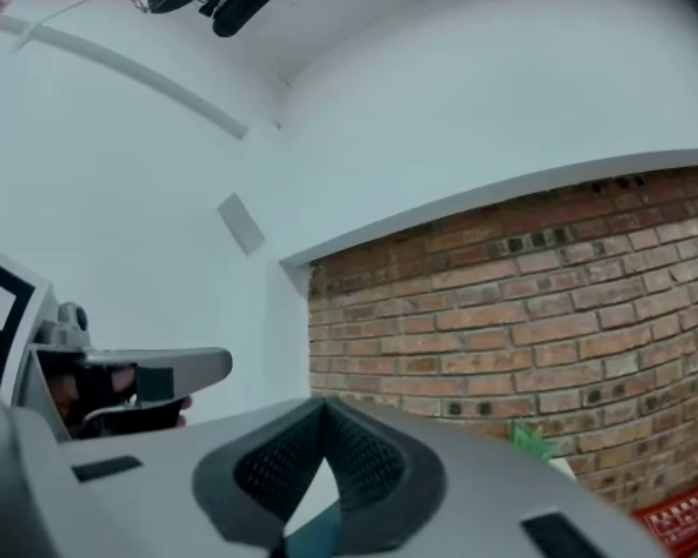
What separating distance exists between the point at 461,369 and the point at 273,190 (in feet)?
3.165

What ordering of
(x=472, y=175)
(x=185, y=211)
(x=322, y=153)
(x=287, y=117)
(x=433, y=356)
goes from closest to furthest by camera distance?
(x=472, y=175) < (x=433, y=356) < (x=185, y=211) < (x=322, y=153) < (x=287, y=117)

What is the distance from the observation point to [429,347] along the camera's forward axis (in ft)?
1.789

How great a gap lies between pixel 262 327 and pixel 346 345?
0.293 metres

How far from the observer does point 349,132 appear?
725mm

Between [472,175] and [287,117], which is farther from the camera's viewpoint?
[287,117]

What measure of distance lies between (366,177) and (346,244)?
0.224m

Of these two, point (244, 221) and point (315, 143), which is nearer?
point (244, 221)

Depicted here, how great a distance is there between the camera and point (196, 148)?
0.700 m

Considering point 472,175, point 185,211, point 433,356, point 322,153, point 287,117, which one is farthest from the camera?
point 287,117

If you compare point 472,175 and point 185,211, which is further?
point 185,211

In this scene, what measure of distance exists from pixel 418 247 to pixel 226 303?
2.280 feet

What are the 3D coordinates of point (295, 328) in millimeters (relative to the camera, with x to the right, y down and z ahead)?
(-200, 189, 753)

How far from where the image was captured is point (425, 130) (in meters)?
0.549

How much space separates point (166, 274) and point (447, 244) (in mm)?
887

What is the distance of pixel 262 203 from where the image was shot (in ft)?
2.566

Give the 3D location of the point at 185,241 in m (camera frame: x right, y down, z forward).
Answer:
(-0.574, -0.144, 0.602)

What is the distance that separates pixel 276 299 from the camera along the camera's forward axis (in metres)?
0.720

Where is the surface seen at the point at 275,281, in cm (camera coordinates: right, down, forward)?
(-27.3, 0.8, 73.5)

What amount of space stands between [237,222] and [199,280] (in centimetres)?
27.4

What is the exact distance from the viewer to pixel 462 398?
458 millimetres

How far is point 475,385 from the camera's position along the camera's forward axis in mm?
454

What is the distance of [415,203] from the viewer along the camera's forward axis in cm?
51.7
